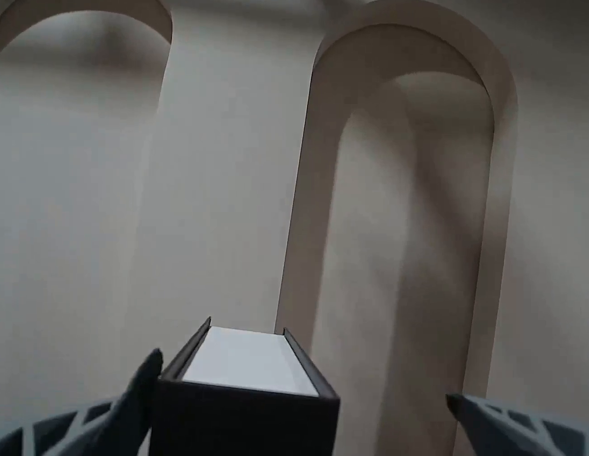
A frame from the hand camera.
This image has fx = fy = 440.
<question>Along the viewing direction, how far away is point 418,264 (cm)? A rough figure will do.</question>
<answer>Somewhere near 170 cm.</answer>
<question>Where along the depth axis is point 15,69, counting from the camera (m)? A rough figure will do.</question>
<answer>1.64 m.</answer>
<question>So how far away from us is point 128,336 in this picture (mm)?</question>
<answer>Point 128,336 sits about 1372 mm away.</answer>
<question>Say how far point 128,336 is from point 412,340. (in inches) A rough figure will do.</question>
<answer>The distance is about 41 in.</answer>
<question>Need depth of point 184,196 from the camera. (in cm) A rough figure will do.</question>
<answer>145 cm, roughly.</answer>
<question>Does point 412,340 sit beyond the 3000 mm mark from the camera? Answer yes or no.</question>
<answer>no</answer>
